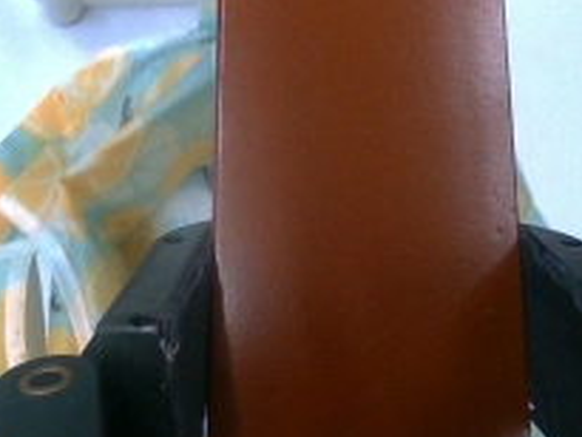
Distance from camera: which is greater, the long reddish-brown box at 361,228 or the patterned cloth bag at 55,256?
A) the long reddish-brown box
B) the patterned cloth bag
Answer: B)
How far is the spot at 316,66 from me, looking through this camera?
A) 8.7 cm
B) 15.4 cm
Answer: A)
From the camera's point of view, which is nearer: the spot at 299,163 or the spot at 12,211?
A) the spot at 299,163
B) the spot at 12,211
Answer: A)
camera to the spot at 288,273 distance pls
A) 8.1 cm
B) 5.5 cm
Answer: A)
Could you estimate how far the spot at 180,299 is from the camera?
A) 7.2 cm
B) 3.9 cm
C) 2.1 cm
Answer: A)
